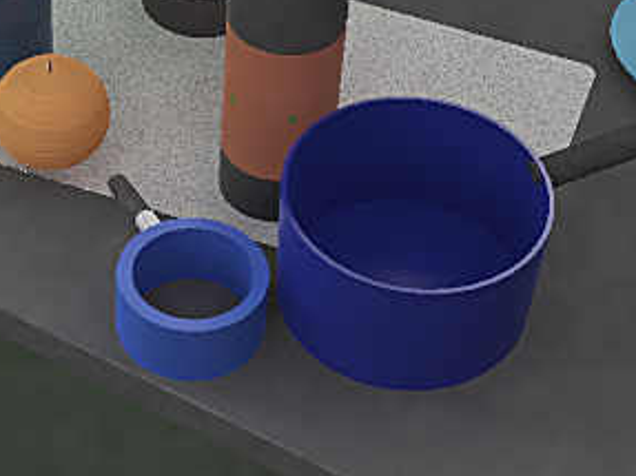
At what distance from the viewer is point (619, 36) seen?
1488 millimetres

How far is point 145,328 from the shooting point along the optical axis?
1234 millimetres

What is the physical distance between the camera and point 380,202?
4.489 feet

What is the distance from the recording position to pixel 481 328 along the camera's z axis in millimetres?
1235

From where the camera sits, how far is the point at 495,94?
1456 mm

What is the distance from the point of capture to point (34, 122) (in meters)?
1.321

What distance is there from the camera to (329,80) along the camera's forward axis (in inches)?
50.31

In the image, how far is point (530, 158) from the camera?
128.1 cm
